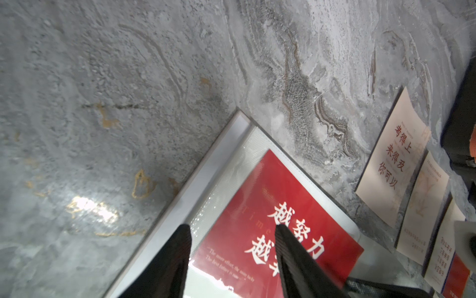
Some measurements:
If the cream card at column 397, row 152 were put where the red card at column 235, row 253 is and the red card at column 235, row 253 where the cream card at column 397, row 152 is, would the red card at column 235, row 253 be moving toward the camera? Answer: No.
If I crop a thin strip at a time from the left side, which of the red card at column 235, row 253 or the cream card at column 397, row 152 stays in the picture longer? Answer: The cream card.
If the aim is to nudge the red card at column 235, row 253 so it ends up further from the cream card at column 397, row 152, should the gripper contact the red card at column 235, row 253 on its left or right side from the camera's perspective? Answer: Right.
